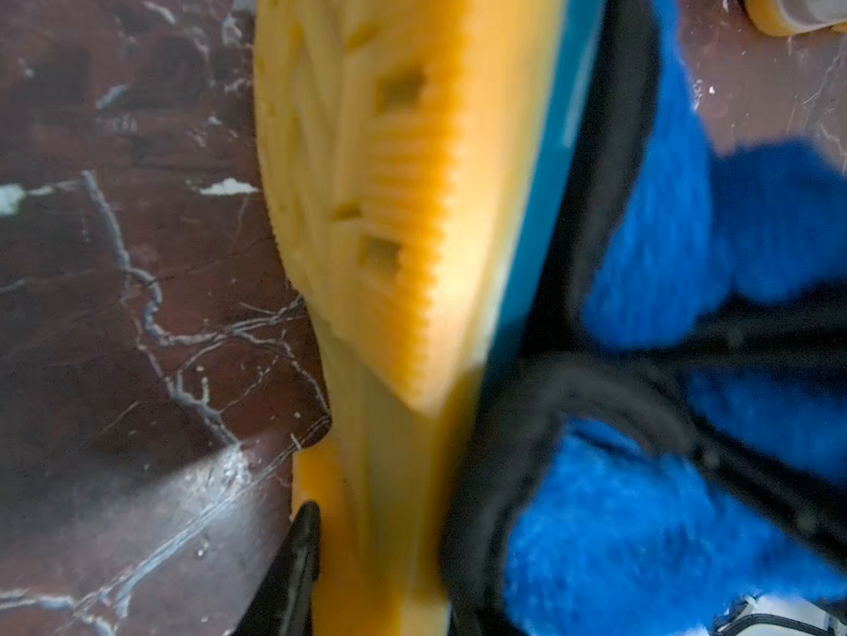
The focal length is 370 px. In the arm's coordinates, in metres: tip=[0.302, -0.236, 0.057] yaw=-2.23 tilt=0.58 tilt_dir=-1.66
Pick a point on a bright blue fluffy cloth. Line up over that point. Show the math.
Bright blue fluffy cloth: pixel (758, 211)
Where the gripper would land: (321, 441)
Gap right in the picture ≈ 0.036 m
Gap up in the picture ≈ 0.070 m
Picture right, in the arm's axes = (cos(yaw), sin(yaw)) = (cos(-2.23), sin(-2.23)) = (-0.612, -0.790)
Picture up, in the arm's axes = (-sin(yaw), cos(yaw)) = (0.790, -0.612)
Move = gap right × picture right + gap up × picture up = 0.036 × (-0.612, -0.790) + 0.070 × (0.790, -0.612) = (0.033, -0.071) m
Goal = tip + move = (0.302, -0.236) + (0.033, -0.071) = (0.335, -0.307) m
Distance to move = √(0.033² + (-0.071)²) = 0.078 m
Lined up to begin with (within 0.02 m)? 0.078 ≥ 0.02, so no
